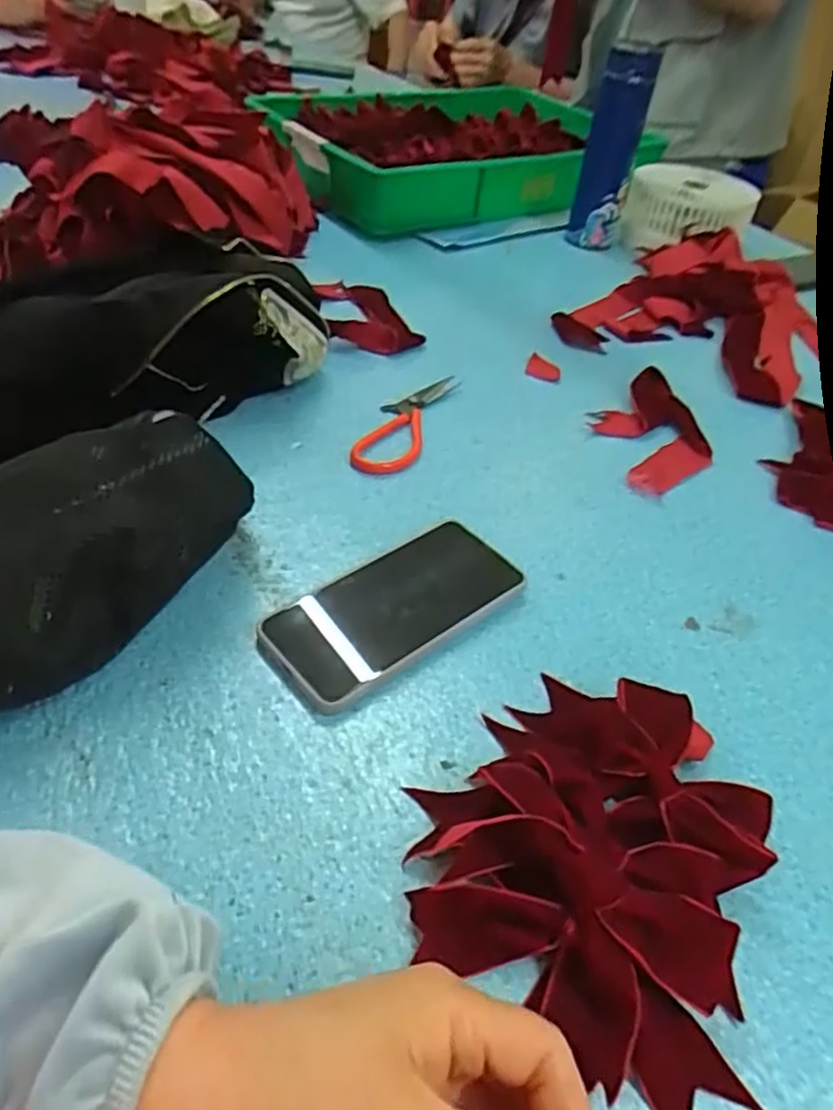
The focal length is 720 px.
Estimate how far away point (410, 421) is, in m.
0.60
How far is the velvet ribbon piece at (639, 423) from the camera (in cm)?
62.4
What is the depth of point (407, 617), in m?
0.44
